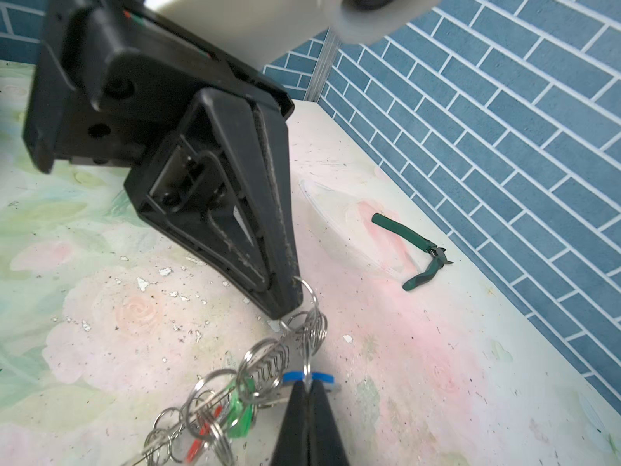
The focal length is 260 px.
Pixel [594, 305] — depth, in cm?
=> 47.1 cm.
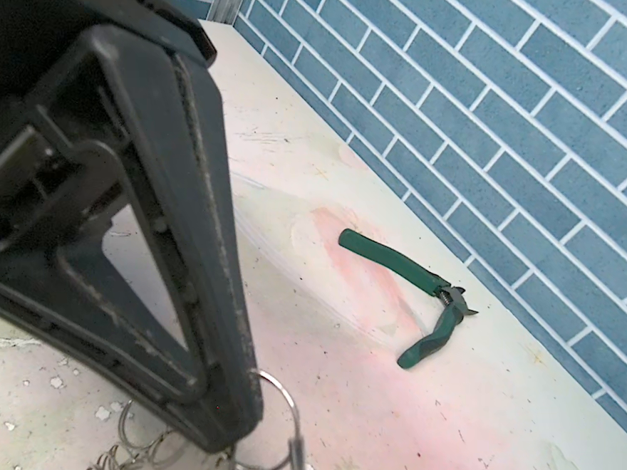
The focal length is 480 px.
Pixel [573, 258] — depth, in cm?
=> 59.6 cm.
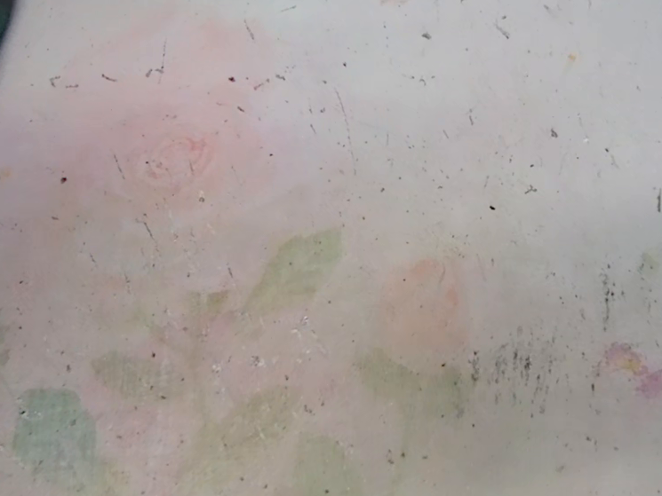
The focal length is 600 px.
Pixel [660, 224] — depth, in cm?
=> 25.1 cm.
